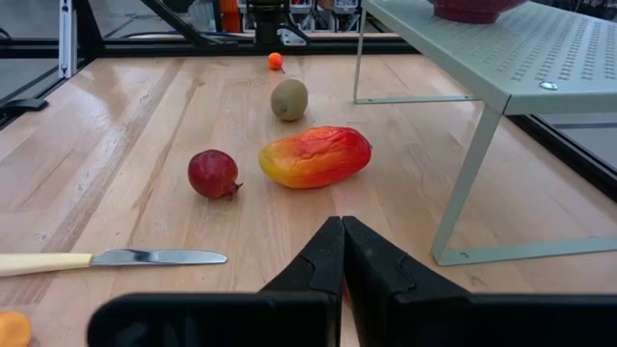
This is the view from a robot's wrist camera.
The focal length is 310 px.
[request] What lateral offset separates the red fruit @ (213, 168) from the gripper's fingertips in centimetres?
[reply] 10.5 to the left
[request] What lateral offset separates the knife @ (17, 264) from the gripper's fingertips in centimetres?
[reply] 24.4 to the left
[request] Which vertical way does the arm shift, in its camera's picture, to aim straight at the knife @ (17, 264)?
[reply] down
[request] How much reach is still needed along the approach axis to get level with the knife @ (17, 264) in centimetres?
[reply] 10.7
